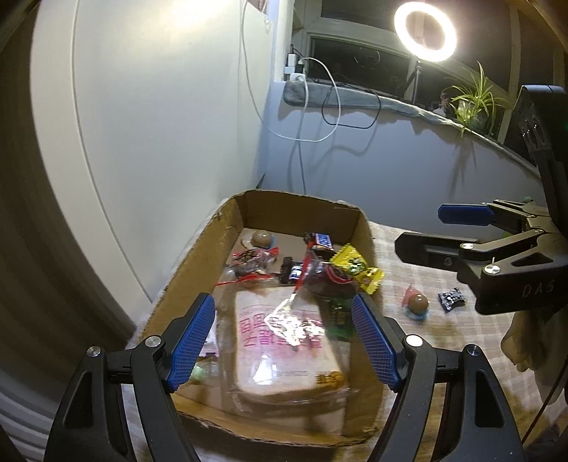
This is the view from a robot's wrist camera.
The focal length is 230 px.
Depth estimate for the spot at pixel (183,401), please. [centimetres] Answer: ~12.5 cm.
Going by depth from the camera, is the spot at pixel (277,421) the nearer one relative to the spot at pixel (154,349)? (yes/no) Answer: No.
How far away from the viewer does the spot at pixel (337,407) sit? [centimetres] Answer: ~13.5 cm.
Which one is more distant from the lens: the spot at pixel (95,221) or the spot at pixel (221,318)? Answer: The spot at pixel (221,318).
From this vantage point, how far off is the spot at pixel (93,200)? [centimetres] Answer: ~12.1 cm.
